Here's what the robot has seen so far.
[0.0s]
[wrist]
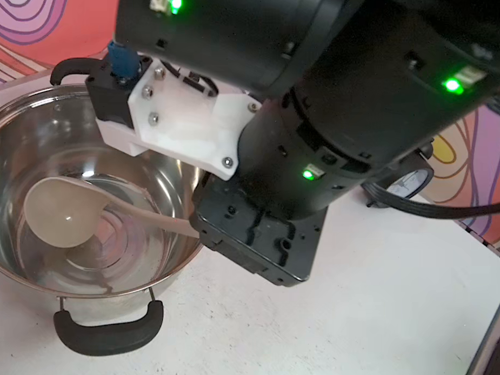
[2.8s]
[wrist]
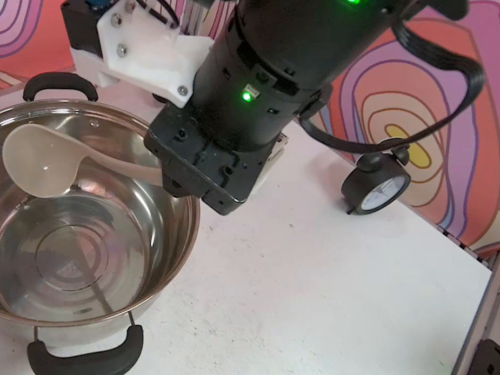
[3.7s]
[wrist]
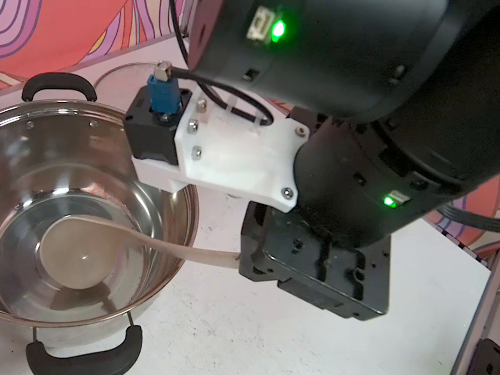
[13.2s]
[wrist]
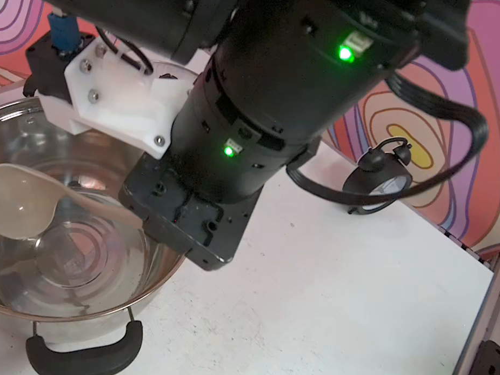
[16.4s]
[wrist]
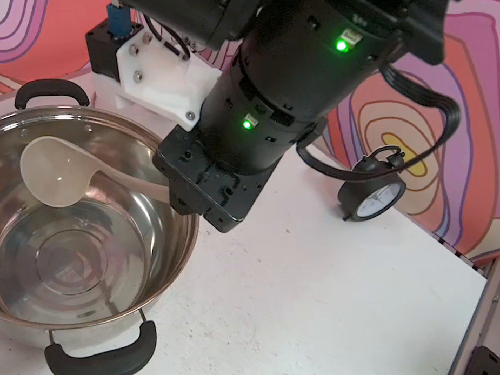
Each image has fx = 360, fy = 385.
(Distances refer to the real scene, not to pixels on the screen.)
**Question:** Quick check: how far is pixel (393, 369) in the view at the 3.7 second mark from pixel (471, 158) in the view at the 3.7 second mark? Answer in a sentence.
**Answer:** The actual distance between pixel (393, 369) in the view at the 3.7 second mark and pixel (471, 158) in the view at the 3.7 second mark is close to 16.2 inches.

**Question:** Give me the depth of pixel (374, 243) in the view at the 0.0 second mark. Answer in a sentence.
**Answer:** The distance from the camera to pixel (374, 243) in the view at the 0.0 second mark is 23.0 inches.

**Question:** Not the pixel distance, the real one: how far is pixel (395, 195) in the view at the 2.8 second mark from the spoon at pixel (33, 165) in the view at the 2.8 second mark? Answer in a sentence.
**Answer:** The straight-line distance between pixel (395, 195) in the view at the 2.8 second mark and the spoon at pixel (33, 165) in the view at the 2.8 second mark is 20.7 inches.

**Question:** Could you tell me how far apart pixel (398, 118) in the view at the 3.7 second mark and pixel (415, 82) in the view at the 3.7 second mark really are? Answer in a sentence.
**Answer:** From pixel (398, 118) in the view at the 3.7 second mark to pixel (415, 82) in the view at the 3.7 second mark it is 1.3 inches.

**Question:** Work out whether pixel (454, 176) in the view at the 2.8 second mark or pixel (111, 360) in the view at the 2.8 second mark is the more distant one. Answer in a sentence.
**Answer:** Looking at pixel (454, 176) in the view at the 2.8 second mark and pixel (111, 360) in the view at the 2.8 second mark, the one further back is pixel (454, 176) in the view at the 2.8 second mark.

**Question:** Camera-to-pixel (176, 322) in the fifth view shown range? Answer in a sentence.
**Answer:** The camera's distance to pixel (176, 322) in the fifth view shown comes out to 16.1 inches.

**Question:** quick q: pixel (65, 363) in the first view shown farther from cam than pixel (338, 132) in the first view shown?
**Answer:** Yes.

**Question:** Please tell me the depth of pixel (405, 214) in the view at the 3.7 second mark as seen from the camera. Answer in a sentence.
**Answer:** Measured from the camera, pixel (405, 214) in the view at the 3.7 second mark is 6.6 inches away.

